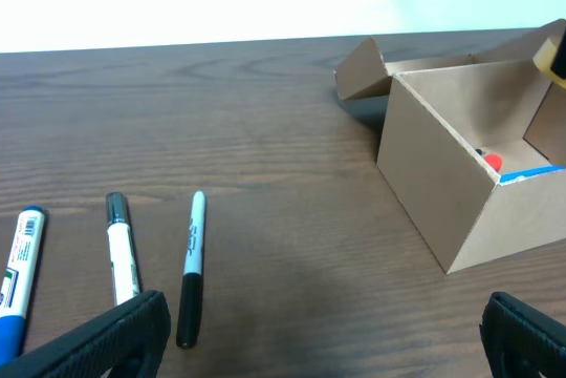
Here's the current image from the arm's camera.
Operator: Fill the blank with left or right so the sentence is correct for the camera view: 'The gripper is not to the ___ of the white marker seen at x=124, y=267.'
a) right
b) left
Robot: b) left
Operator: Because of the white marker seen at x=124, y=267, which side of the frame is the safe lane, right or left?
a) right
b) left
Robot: a) right
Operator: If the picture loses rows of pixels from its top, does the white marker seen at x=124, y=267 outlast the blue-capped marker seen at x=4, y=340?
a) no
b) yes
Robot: a) no
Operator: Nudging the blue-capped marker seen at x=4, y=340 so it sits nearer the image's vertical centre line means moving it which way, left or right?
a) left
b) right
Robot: b) right
